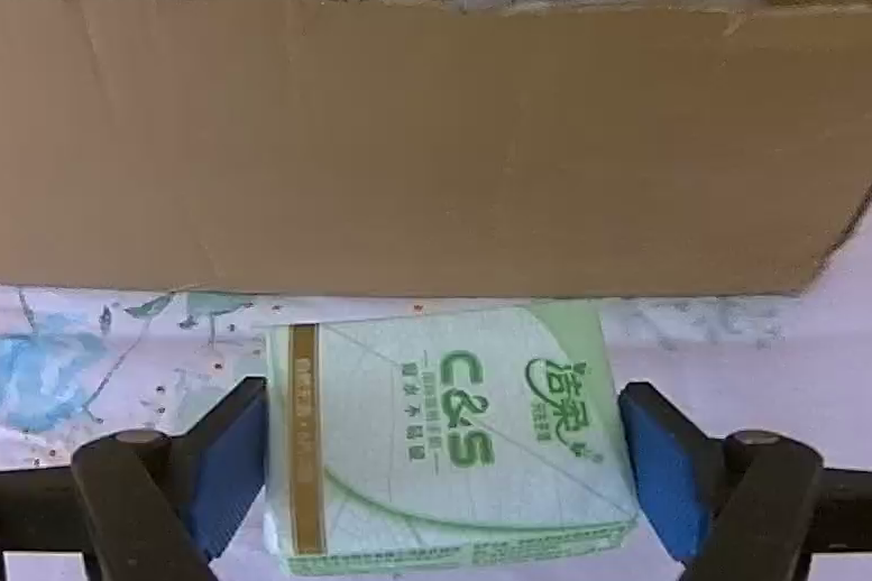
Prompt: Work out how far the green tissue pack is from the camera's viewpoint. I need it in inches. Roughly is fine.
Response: Approx. 5 inches

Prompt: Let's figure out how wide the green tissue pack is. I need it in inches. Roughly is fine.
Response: Approx. 2 inches

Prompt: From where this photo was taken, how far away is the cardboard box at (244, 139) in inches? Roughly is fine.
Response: Approx. 7 inches

